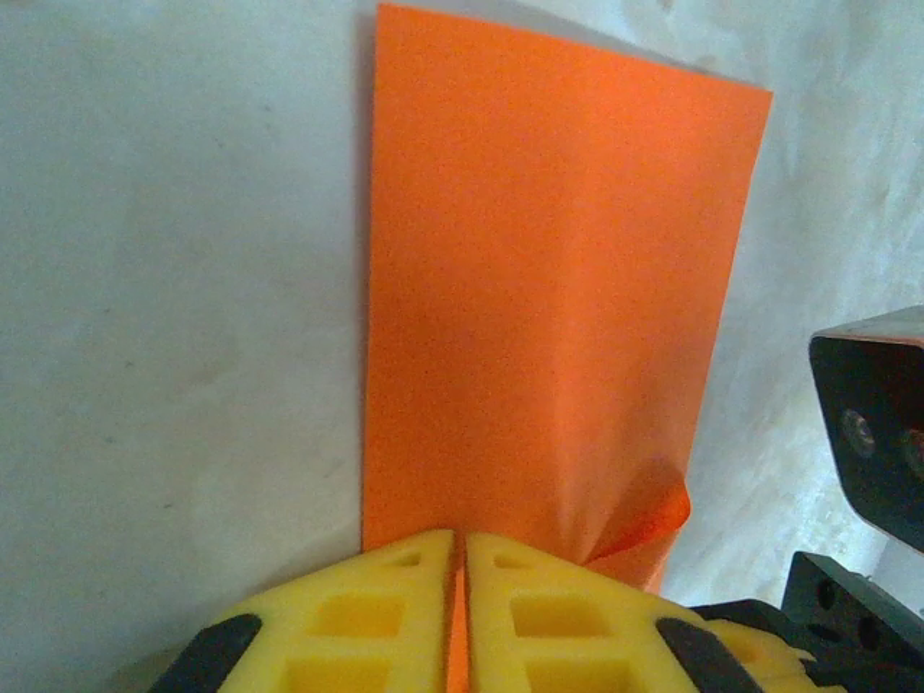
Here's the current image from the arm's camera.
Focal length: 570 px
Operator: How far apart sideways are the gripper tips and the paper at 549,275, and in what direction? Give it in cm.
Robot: 1.4 centimeters to the right.
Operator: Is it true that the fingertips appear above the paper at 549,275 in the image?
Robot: No.
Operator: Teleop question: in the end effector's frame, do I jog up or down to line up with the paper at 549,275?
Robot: Up.
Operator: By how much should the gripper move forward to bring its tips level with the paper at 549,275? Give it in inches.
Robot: 0.6 inches.
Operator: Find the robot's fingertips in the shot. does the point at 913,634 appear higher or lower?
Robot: Lower.
